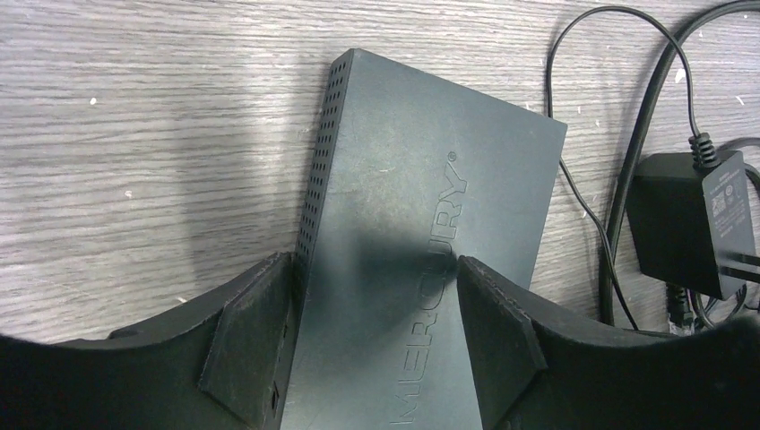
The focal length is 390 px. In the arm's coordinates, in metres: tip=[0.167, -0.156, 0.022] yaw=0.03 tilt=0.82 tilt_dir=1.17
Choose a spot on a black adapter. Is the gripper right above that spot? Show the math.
Black adapter: pixel (687, 208)
Where the gripper would land: (373, 263)
Offset right in the image ≈ 0.159 m
Offset up in the image ≈ 0.016 m
Image right, in the arm's axes = (cos(yaw), sin(yaw)) = (cos(0.03), sin(0.03)) = (1.000, 0.030)
Image up, in the arm's axes = (-sin(yaw), cos(yaw)) = (-0.030, 1.000)
Move = offset right · image right + offset up · image up = 0.159 · (1.000, 0.030) + 0.016 · (-0.030, 1.000) = (0.159, 0.021) m
Goal = tip + move = (0.167, -0.156) + (0.159, 0.021) = (0.326, -0.135) m
Length of the move = √(0.159² + 0.021²) = 0.160 m
Lined up (within 0.02 m)? 0.160 ≥ 0.02, so no
